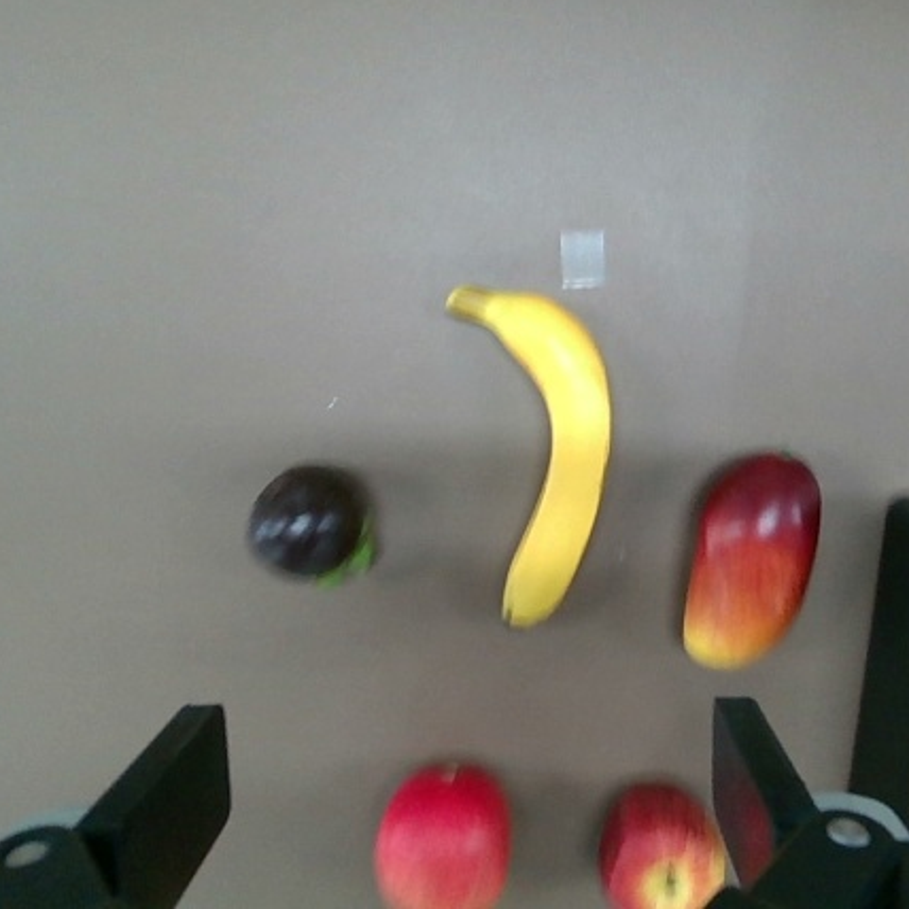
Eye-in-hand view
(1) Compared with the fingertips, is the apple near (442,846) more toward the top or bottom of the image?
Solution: bottom
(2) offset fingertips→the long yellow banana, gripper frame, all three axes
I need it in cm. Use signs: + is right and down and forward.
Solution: [+1.8, -7.7, +27.6]
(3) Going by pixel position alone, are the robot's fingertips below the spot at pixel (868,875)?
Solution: no
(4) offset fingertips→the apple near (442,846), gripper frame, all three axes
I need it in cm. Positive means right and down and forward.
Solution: [-3.5, +19.5, +25.7]
